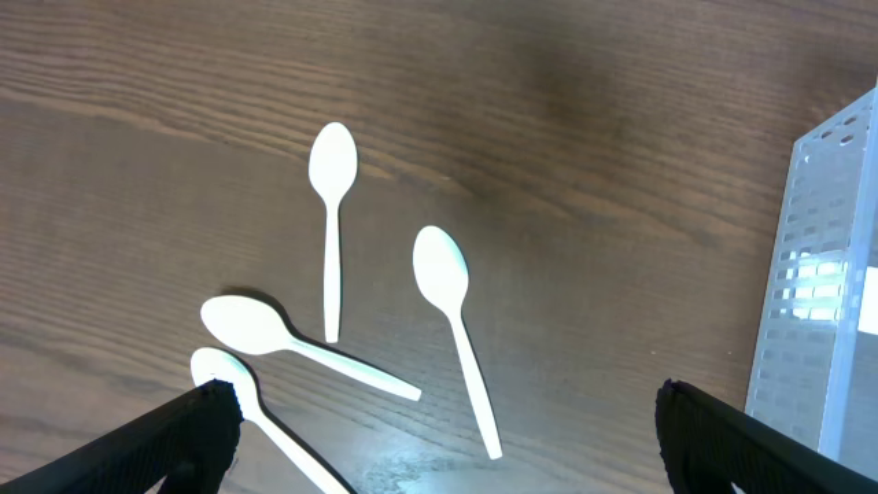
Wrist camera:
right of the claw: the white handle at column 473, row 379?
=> Yes.
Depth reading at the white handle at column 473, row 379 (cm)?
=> ~31.5 cm.
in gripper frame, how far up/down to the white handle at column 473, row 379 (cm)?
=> Down: 15.0 cm.
